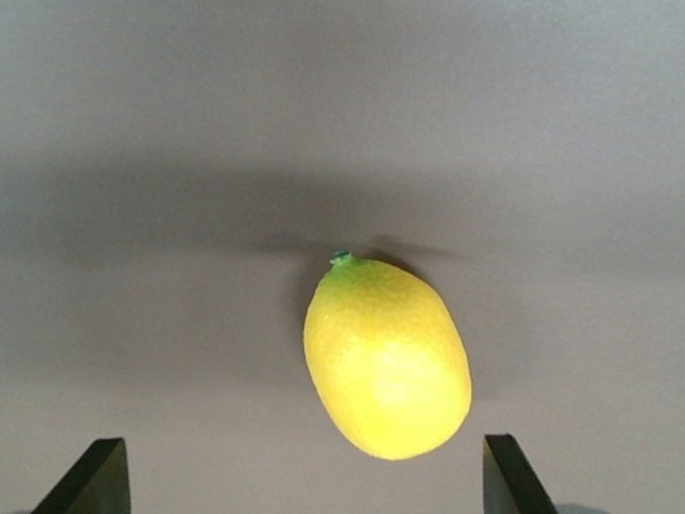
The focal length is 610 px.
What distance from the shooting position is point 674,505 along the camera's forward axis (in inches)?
12.31

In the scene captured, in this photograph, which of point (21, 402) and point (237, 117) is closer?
point (237, 117)

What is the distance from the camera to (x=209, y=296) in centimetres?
27.4

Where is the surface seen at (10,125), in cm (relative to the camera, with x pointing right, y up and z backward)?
(-13.5, 5.3, -24.2)

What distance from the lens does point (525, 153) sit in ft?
0.752

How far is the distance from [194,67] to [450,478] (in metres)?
0.235

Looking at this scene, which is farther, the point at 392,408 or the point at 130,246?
the point at 130,246

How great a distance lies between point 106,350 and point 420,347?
161 millimetres

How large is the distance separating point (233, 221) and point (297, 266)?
1.32 inches

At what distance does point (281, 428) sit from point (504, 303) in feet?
0.425

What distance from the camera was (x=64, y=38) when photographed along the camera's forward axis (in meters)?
0.222

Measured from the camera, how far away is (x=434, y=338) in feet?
0.735

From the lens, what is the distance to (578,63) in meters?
0.211

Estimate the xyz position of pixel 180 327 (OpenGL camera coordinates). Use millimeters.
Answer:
(-76, -32, -284)

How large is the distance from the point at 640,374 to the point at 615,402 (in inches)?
0.74

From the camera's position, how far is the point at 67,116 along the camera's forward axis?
238 millimetres

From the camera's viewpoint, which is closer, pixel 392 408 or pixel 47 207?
pixel 392 408

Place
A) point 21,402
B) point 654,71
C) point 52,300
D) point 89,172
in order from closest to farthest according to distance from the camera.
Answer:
point 654,71 → point 89,172 → point 52,300 → point 21,402

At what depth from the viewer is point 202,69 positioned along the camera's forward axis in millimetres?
224

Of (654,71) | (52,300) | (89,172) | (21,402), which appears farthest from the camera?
(21,402)

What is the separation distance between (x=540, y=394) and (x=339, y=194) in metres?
0.136

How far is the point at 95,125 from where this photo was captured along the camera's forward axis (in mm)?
239

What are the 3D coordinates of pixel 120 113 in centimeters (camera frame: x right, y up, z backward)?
(-8.7, 5.7, -23.5)
